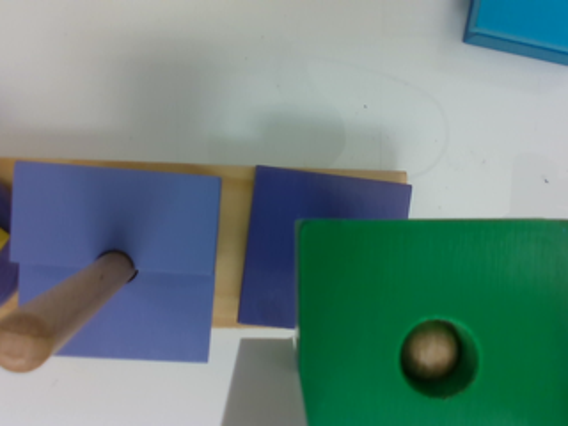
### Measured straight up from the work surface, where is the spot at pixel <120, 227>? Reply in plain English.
Measured up from the work surface, the spot at pixel <120, 227> is at 0.090 meters.

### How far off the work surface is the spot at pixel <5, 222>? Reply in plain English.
Measured up from the work surface, the spot at pixel <5, 222> is at 0.040 meters.

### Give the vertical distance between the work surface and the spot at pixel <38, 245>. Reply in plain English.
Relative to the work surface, the height of the spot at pixel <38, 245> is 0.091 meters.

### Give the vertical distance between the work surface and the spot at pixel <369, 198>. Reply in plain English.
Relative to the work surface, the height of the spot at pixel <369, 198> is 0.037 meters.

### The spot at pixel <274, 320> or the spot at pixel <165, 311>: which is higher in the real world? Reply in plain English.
Of the spot at pixel <274, 320> and the spot at pixel <165, 311>, the spot at pixel <165, 311> is higher.

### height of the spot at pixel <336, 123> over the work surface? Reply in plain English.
Measured up from the work surface, the spot at pixel <336, 123> is at 0.000 meters.

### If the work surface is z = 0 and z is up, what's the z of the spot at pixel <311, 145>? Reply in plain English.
The spot at pixel <311, 145> is 0.000 meters above the work surface.

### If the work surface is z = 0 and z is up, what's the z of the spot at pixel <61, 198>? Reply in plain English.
Relative to the work surface, the height of the spot at pixel <61, 198> is 0.090 meters.

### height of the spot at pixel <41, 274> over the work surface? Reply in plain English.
Relative to the work surface, the height of the spot at pixel <41, 274> is 0.087 meters.

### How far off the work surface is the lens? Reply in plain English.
The camera is 0.304 meters above the work surface.

